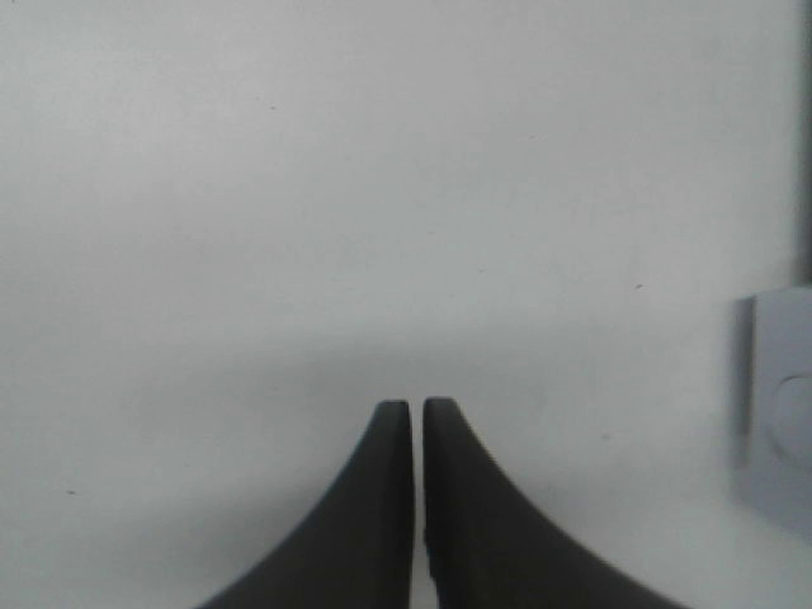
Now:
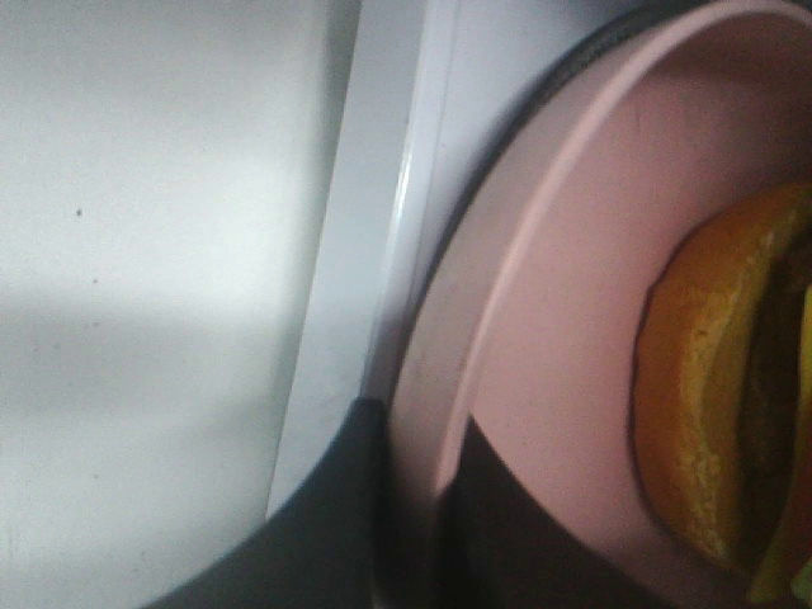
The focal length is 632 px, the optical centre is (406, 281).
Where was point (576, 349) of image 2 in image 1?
out of view
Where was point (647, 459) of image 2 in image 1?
out of view
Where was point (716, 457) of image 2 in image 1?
out of view
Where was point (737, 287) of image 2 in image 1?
out of view
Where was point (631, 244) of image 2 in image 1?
out of view
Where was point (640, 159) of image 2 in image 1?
out of view
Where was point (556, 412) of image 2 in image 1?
out of view
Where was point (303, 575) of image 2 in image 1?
on the gripper
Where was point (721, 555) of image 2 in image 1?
out of view
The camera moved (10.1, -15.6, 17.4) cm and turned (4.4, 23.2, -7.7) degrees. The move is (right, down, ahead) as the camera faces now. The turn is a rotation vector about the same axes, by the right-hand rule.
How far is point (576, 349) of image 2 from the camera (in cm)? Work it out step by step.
Same point in image 1: out of view, so can't triangulate
Estimated depth ≈ 14.8 cm
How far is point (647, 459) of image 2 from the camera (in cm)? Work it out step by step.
Same point in image 1: out of view, so can't triangulate
Estimated depth ≈ 15.9 cm
